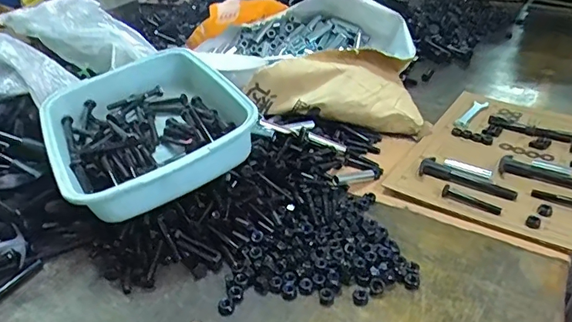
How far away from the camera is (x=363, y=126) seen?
800mm

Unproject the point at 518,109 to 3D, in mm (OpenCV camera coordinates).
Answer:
(436, -98, 888)

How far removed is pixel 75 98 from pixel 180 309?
39.3 cm

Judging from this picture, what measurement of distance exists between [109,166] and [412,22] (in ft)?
2.90

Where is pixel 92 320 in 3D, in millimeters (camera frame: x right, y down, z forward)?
(-202, 167, 493)

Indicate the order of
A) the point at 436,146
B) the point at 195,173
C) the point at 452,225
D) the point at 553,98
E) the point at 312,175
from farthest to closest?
the point at 553,98 → the point at 436,146 → the point at 312,175 → the point at 452,225 → the point at 195,173

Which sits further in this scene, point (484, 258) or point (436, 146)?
point (436, 146)

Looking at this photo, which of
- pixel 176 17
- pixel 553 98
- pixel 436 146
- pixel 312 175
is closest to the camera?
pixel 312 175

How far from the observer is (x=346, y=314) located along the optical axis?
0.49m

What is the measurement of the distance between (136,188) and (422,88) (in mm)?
702

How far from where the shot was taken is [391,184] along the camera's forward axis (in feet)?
2.17

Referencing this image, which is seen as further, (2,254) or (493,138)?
(493,138)

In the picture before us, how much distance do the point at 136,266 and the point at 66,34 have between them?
0.53 metres

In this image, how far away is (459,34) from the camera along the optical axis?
1195 mm

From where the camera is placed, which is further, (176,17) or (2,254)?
(176,17)

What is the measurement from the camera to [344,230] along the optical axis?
0.58m

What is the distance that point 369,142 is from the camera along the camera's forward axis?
776 millimetres

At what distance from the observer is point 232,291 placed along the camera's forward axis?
1.662 feet

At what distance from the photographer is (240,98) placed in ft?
1.95

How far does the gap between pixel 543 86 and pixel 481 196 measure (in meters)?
0.53

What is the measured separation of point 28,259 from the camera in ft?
1.85

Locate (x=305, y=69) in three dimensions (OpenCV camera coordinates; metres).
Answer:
(0.032, -0.147, 0.760)

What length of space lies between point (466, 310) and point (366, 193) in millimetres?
211
